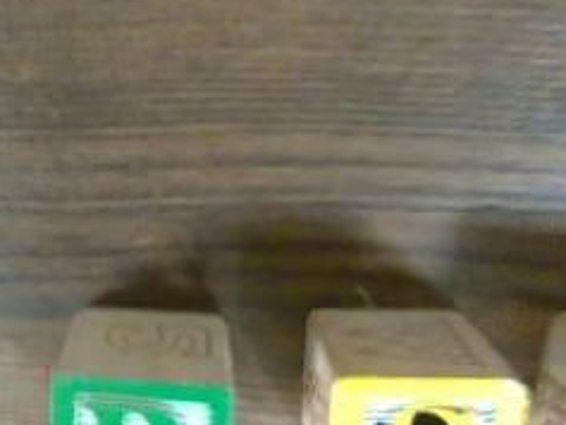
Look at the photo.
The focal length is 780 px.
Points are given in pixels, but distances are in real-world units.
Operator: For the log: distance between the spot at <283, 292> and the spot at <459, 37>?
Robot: about 5.8 centimetres
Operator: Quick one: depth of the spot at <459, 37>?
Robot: about 14.8 centimetres
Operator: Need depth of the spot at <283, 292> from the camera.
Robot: about 15.7 centimetres
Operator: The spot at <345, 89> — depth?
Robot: about 14.8 centimetres
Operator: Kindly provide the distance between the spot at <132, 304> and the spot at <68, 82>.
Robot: about 4.6 centimetres
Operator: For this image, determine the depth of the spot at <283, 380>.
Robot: about 16.2 centimetres
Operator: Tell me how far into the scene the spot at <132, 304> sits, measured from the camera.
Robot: about 15.4 centimetres
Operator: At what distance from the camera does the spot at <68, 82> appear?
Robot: about 14.1 centimetres
